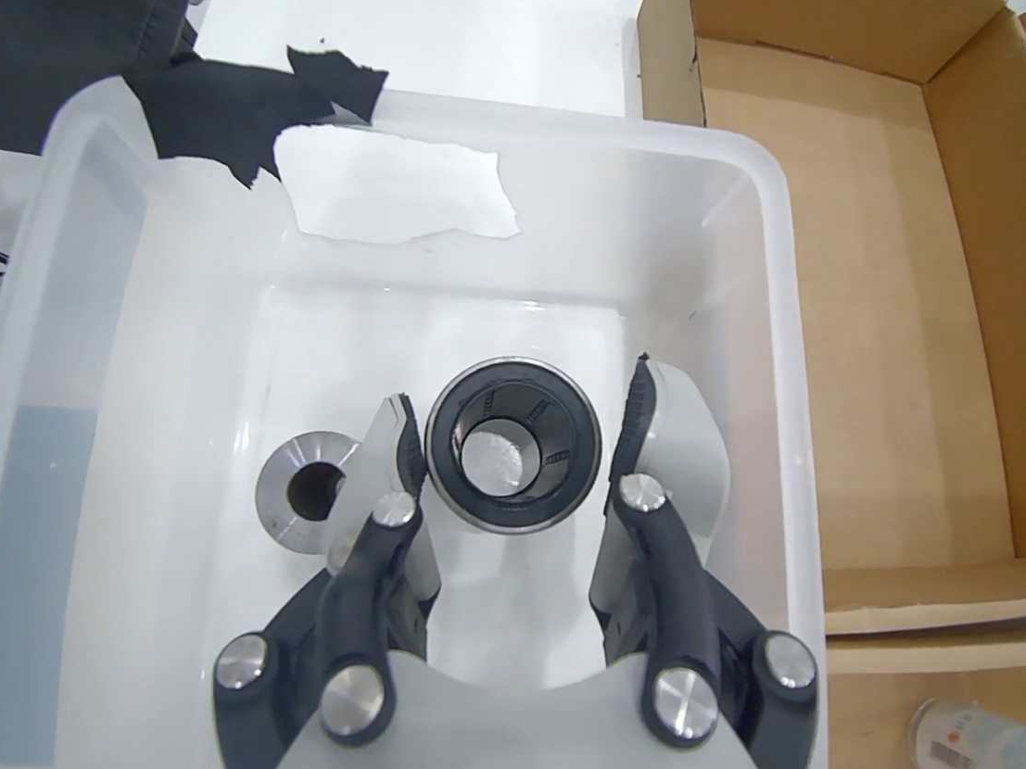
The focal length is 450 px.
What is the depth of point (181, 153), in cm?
12.6
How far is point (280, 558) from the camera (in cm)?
17.8
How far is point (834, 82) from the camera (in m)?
0.265
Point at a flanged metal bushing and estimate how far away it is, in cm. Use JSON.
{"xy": [303, 491], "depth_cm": 14.0}
